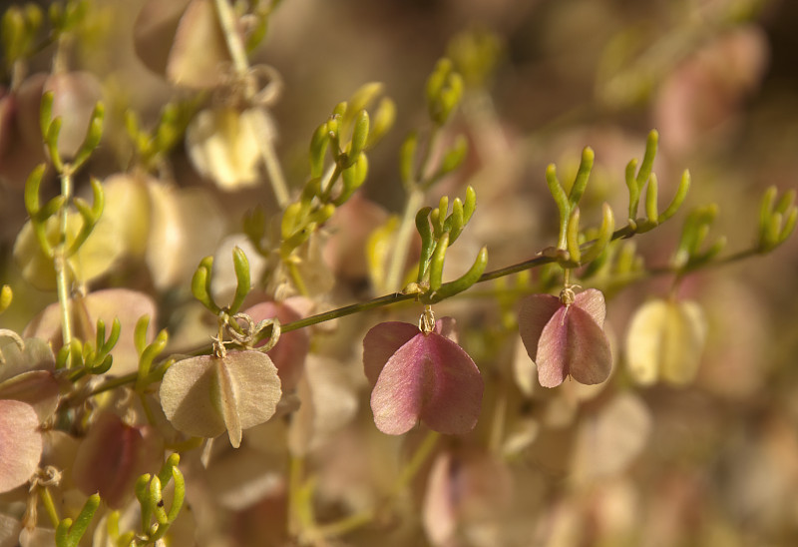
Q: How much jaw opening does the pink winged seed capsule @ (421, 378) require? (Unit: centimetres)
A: I'd estimate 2.4 centimetres.
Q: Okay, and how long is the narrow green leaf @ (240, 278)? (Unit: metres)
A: I make the narrow green leaf @ (240, 278) about 0.011 metres.
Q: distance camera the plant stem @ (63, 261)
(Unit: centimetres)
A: I'd estimate 23.4 centimetres.
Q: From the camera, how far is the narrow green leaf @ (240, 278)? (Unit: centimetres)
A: Estimated at 20.8 centimetres.
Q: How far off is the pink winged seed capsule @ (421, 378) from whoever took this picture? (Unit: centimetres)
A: I'd estimate 21.5 centimetres.
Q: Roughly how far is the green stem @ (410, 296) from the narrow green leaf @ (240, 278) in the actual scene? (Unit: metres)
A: My estimate is 0.030 metres.
